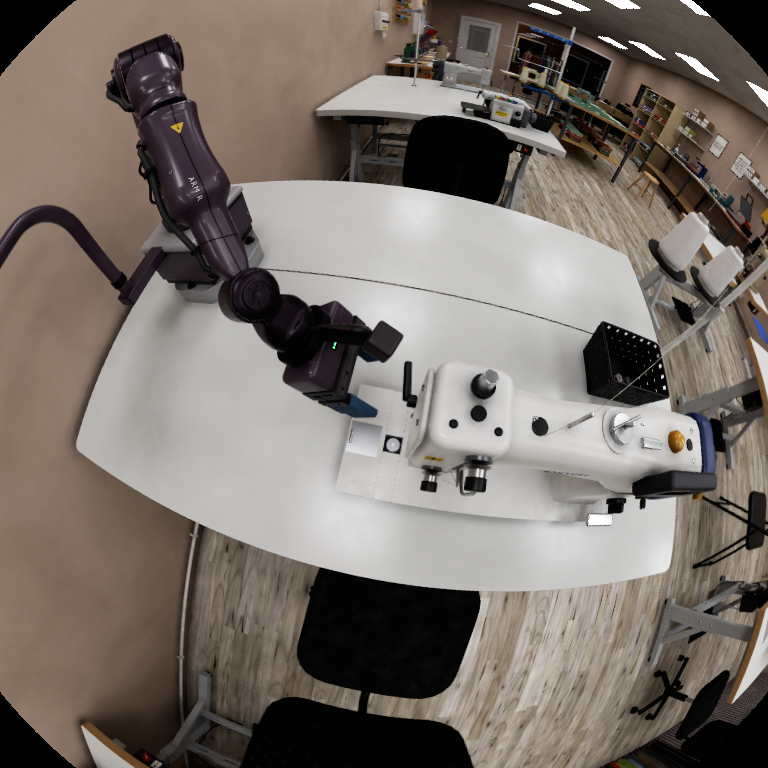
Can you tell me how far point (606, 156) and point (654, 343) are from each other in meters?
4.411

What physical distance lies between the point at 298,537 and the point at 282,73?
1723 mm

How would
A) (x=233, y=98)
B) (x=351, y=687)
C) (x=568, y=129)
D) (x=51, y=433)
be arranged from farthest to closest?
1. (x=568, y=129)
2. (x=233, y=98)
3. (x=351, y=687)
4. (x=51, y=433)

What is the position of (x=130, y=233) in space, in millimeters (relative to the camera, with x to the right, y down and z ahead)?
(-671, -399, 509)

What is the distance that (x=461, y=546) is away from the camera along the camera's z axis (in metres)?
0.411

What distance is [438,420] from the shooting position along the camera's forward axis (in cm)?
23.7

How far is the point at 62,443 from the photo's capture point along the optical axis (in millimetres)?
403

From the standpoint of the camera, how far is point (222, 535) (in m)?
1.080

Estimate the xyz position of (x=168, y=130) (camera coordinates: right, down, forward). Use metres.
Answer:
(-0.174, -0.205, 0.130)

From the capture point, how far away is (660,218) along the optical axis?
97.02 inches

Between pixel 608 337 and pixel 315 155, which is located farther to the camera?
pixel 315 155

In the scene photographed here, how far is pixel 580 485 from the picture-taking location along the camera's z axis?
36.6 centimetres

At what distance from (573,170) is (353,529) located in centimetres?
444.8

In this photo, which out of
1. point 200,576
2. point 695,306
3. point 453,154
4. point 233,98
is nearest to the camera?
point 233,98

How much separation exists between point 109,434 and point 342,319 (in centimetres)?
61.2

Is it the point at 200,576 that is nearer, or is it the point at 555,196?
the point at 200,576

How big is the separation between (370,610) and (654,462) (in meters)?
0.693

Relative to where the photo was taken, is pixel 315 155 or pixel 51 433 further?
pixel 315 155

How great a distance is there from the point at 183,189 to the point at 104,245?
627 mm

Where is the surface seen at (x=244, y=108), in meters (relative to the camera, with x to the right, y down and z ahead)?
(-0.535, -1.056, 0.694)

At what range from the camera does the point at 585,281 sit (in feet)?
2.106

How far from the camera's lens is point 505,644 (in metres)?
0.903

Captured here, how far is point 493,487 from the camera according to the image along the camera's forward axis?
43.5 cm
